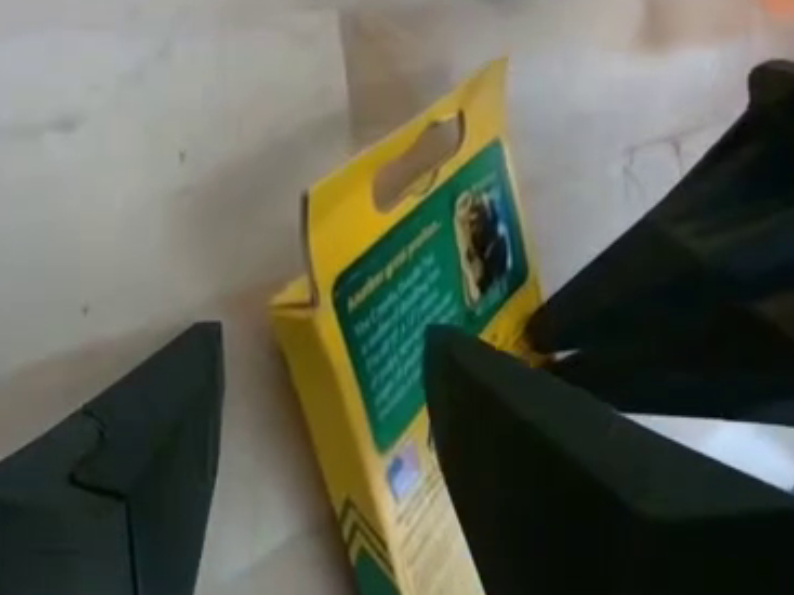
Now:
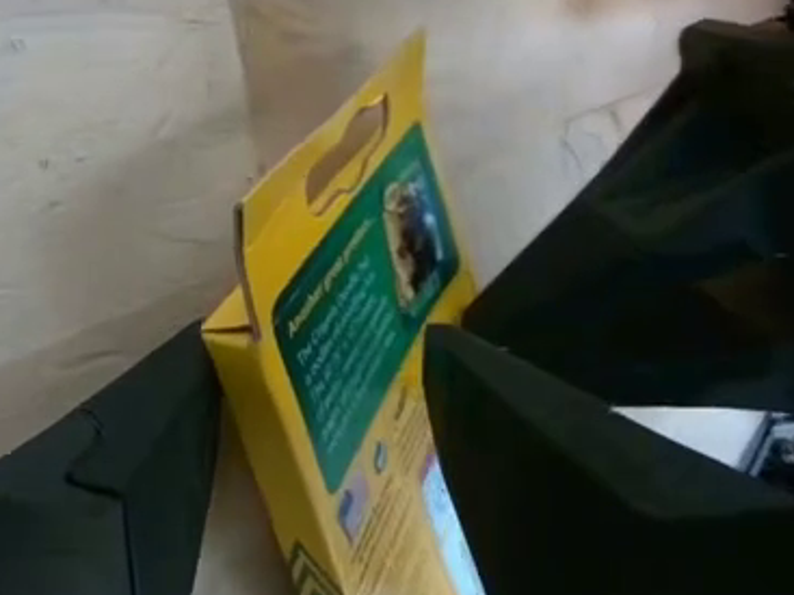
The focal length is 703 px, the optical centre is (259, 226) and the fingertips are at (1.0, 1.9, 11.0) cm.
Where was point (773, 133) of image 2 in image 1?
out of view
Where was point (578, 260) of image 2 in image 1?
[642, 278]
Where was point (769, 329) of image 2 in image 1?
out of view
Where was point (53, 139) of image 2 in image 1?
[191, 135]
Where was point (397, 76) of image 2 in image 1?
[470, 96]
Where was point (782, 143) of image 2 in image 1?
out of view
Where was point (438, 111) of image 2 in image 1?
[516, 131]
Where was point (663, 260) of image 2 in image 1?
[723, 283]
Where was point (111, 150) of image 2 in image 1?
[236, 146]
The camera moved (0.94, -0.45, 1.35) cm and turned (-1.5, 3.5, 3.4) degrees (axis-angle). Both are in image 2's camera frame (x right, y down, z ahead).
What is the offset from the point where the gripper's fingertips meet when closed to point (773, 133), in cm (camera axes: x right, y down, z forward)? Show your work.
In image 1: out of view, so can't triangulate
Estimated depth ≈ 12.7 cm
Right of the camera = (x - centre x) * depth / focal length = (773 - 259) * 12.7 / 703 = 9.3 cm
Down from the camera = (y - centre y) * depth / focal length = (133 - 226) * 12.7 / 703 = -1.7 cm
From the fingertips = (right, down, depth) - fingertips = (9.3, -1.7, 12.7) - (1.0, 1.9, 11.0) = (8.3, -3.6, 1.7) cm
Would the fingertips close on that exact spot? no
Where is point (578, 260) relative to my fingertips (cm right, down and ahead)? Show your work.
In image 1: (642, 278)
Lens distortion: small
With the camera's turn undone = (642, 278) rotated by (1.5, -3.5, -3.4) degrees = (589, 237)
Disparity in y = 237 - 260 = -23 px
Pixels from centre = 237 - 226 = 11 px
Depth = (focal length * move down - pixels from centre * move ahead) / disparity = (703 * (-0.45) - 11 * 1.35) / (-23) = (-316.35 - 14.85) / (-23) = -331.2 / (-23) = 14.4 cm
Right of the camera = (x - centre x) * depth / focal length = (578 - 259) * 14.4 / 703 = 6.5 cm
Down from the camera = (y - centre y) * depth / focal length = (260 - 226) * 14.4 / 703 = 0.7 cm
From the fingertips = (right, down, depth) - fingertips = (6.5, 0.7, 14.4) - (1.0, 1.9, 11.0) = (5.5, -1.2, 3.4) cm
Would the fingertips close on that exact spot? no
